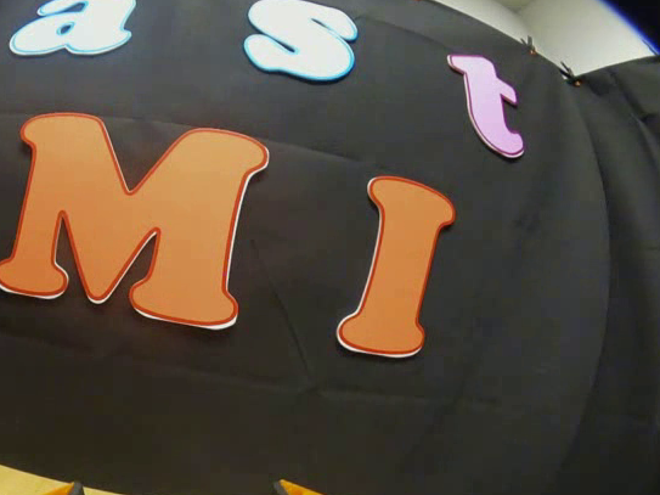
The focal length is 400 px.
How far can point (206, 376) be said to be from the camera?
477 mm

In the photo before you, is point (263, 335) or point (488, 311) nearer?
point (263, 335)

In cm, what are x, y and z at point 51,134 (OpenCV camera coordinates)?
(-36.7, -20.8, 43.2)

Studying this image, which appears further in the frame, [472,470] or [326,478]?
[472,470]

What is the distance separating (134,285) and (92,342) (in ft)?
0.358

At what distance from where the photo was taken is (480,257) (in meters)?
0.633

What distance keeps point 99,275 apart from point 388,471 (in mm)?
588

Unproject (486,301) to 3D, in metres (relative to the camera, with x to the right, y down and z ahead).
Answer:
(0.279, 0.085, 0.632)

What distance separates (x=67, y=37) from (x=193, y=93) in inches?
10.73

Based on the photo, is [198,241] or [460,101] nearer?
[198,241]

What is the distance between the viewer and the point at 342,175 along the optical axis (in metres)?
0.562

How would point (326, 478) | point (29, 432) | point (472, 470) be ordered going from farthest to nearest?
1. point (472, 470)
2. point (326, 478)
3. point (29, 432)

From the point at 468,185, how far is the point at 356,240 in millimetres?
253

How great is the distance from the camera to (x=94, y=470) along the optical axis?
1.366 feet

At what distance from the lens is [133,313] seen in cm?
44.9

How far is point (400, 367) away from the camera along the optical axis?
1.873ft

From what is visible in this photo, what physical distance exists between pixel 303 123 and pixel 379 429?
0.536 metres

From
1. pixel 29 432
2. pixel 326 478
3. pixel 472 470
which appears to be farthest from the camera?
pixel 472 470

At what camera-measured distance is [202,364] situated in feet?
1.562

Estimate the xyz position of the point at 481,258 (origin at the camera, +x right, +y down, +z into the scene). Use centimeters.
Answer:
(26.6, 0.8, 63.4)

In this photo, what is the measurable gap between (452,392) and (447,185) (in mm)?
374

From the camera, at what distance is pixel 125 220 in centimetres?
45.3

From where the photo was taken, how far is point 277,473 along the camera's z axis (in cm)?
50.9
